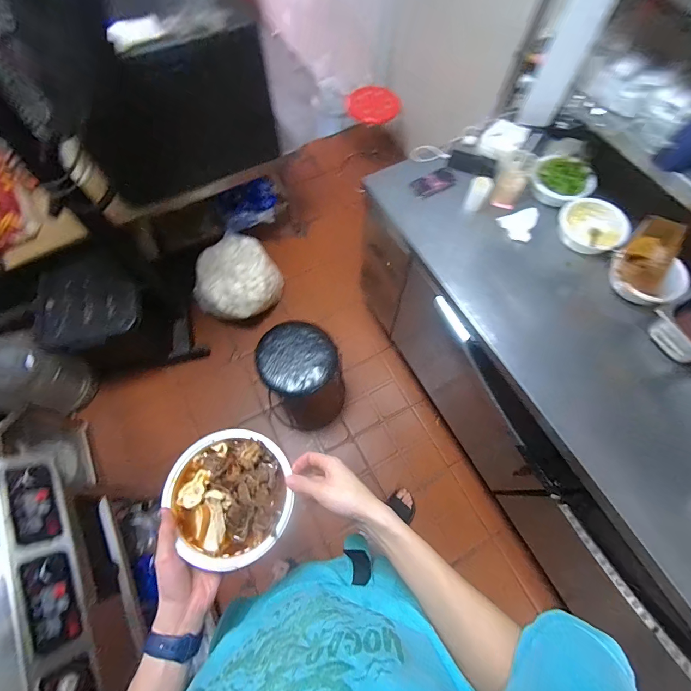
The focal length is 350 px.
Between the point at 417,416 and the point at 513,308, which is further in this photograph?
the point at 417,416

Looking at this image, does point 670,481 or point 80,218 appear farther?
point 80,218

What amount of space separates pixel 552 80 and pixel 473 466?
4.264 feet

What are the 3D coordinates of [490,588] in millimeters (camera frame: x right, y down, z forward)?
(526, 884, 1274)

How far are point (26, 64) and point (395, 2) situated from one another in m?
1.874

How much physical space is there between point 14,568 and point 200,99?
1.360 m

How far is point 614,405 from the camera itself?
103.6 centimetres

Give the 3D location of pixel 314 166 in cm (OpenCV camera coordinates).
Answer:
(-19.4, -110.7, 216.8)

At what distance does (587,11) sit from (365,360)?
1.264 m

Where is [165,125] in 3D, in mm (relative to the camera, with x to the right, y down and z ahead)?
(-608, -744, 1187)

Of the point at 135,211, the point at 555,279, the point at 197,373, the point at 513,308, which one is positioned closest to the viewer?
the point at 555,279

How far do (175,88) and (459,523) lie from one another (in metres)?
1.852

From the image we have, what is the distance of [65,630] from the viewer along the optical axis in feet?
1.991

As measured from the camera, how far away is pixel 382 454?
156.1 cm

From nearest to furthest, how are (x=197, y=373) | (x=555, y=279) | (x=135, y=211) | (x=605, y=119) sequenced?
(x=605, y=119) → (x=555, y=279) → (x=135, y=211) → (x=197, y=373)

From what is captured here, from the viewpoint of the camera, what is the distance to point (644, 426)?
3.166 ft

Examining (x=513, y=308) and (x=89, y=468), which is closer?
(x=513, y=308)

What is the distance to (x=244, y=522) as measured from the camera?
0.471 m

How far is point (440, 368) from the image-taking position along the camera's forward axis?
157.7 centimetres

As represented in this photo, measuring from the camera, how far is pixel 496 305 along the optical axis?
3.988 feet

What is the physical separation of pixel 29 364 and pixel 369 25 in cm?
244.9

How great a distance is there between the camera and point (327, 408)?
1604 millimetres

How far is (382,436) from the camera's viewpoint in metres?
1.584
